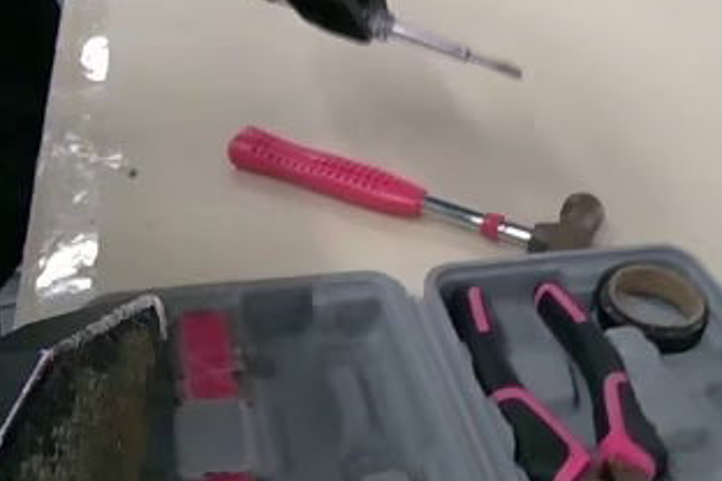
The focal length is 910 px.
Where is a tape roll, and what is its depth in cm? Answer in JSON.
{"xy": [635, 285], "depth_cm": 34.7}
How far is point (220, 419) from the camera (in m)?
0.28
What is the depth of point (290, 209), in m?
0.41
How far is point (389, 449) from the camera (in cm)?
28.5
